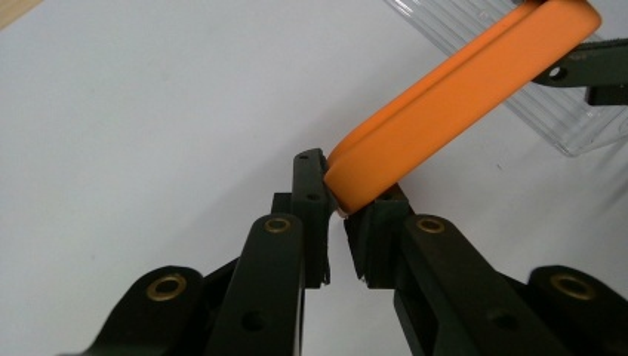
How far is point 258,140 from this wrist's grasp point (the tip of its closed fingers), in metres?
0.156

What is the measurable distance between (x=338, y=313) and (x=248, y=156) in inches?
5.27

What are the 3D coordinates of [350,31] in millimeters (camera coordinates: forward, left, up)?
(270, -30, 123)

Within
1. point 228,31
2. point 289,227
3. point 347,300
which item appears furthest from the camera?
point 228,31

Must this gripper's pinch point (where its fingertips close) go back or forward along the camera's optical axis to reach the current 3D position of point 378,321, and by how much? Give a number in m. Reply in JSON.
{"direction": "forward", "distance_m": 0.110}

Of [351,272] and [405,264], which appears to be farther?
[351,272]

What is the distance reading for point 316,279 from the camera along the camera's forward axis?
81mm

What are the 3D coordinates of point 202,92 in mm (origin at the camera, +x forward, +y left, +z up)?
(266, 93, 71)

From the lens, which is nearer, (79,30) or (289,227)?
(289,227)

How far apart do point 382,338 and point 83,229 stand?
0.779 feet

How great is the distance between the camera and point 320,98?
259 millimetres

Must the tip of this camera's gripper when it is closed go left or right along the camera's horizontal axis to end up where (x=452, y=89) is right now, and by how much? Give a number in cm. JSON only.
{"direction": "right", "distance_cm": 2.7}

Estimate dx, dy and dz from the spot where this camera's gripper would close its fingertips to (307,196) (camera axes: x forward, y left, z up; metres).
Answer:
(-0.026, 0.012, -0.003)

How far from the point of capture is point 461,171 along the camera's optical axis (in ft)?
0.789

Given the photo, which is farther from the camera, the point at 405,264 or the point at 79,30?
the point at 79,30

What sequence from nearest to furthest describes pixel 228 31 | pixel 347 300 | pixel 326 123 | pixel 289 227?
pixel 289 227 → pixel 347 300 → pixel 326 123 → pixel 228 31

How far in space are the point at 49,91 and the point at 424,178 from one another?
321 mm

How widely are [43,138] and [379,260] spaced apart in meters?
0.306

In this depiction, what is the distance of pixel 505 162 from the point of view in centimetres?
24.0

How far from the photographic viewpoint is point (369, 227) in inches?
3.36

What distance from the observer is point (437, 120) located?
0.086m

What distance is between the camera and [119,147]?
260mm

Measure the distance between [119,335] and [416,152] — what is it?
0.076 m

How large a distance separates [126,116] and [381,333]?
260 millimetres

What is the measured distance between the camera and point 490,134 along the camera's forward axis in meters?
0.245

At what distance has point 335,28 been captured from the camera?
272mm

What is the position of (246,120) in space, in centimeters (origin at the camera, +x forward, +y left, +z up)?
(25.9, 5.4, 4.6)
